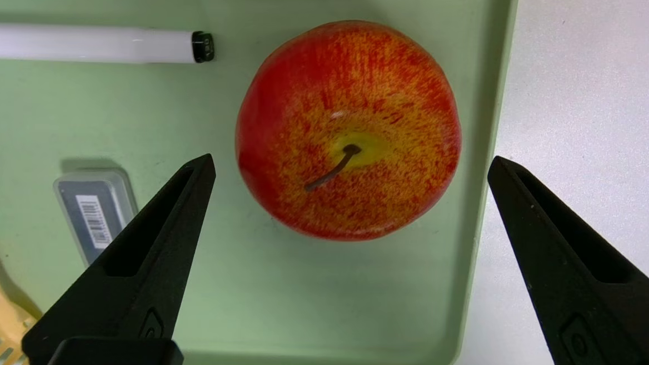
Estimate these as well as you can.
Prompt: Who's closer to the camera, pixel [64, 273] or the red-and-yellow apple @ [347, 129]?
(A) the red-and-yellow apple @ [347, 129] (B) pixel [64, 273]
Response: A

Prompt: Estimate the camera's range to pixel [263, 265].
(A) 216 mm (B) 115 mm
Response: A

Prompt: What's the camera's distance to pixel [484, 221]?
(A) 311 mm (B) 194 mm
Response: B

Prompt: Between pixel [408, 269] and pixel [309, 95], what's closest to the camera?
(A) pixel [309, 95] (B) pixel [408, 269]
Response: A

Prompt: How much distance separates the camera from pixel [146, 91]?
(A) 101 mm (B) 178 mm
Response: B

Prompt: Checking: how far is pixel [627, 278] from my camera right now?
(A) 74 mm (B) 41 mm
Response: A

